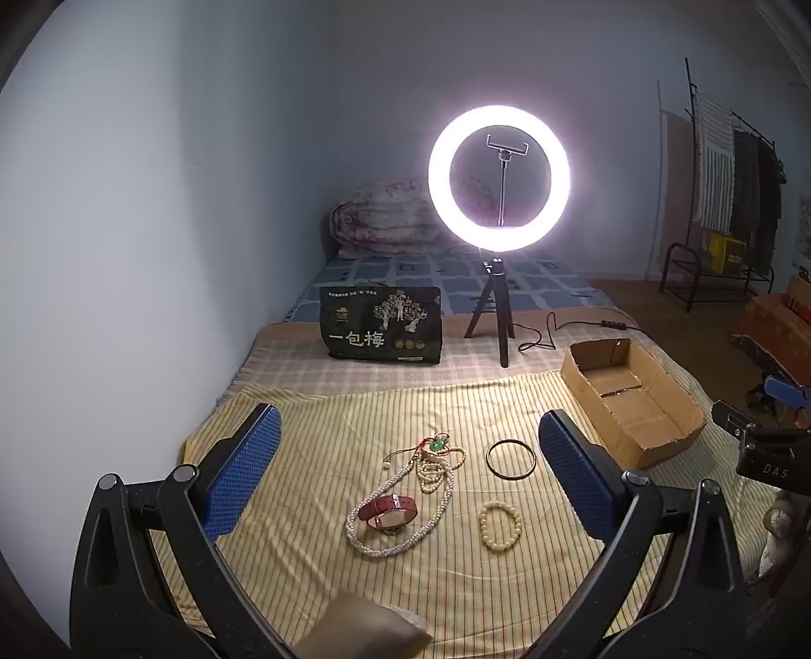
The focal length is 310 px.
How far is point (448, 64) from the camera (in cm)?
129.3
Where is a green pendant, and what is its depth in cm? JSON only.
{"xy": [436, 446], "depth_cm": 41.9}
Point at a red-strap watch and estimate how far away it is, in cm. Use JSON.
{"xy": [388, 512], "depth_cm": 28.9}
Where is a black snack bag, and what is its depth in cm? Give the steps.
Position in the image: (380, 325)
Endpoints: (319, 321), (442, 326)
Apparent size = √((442 − 319)² + (326 − 321)²) = 123 px
Physical size ≈ 24.3 cm
Depth = focal length × physical size ÷ apparent size = 310 × 24.3 ÷ 123 = 61.2 cm
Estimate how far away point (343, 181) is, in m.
1.652
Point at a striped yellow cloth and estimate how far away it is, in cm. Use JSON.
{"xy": [355, 583], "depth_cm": 24.2}
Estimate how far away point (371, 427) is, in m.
0.459
